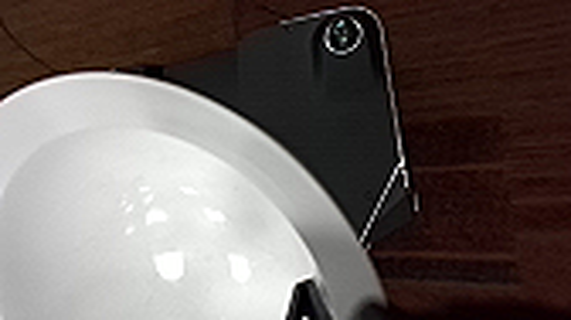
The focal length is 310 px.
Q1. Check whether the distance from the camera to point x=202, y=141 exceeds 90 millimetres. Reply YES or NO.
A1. YES

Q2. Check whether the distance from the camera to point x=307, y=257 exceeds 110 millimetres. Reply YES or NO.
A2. YES

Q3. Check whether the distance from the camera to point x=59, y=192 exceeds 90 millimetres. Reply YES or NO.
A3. YES

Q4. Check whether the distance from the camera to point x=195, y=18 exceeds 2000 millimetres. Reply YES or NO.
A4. NO

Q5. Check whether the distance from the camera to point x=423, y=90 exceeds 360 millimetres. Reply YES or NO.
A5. YES

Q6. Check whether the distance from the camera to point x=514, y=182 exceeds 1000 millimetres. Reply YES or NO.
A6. NO

